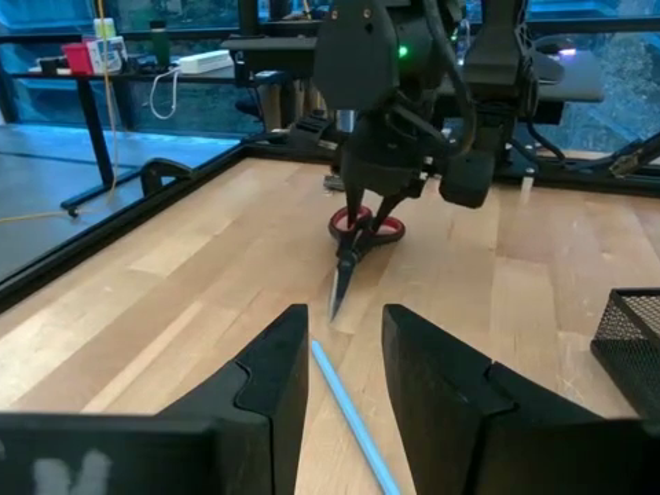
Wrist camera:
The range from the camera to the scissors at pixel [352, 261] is 41 centimetres.
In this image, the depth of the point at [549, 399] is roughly 6 centimetres.
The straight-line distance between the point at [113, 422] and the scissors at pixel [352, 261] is 37 centimetres.
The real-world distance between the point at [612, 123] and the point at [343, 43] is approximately 292 centimetres.
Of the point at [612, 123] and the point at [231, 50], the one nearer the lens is the point at [231, 50].
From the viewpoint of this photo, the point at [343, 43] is 30 centimetres away.
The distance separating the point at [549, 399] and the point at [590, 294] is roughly 37 centimetres.
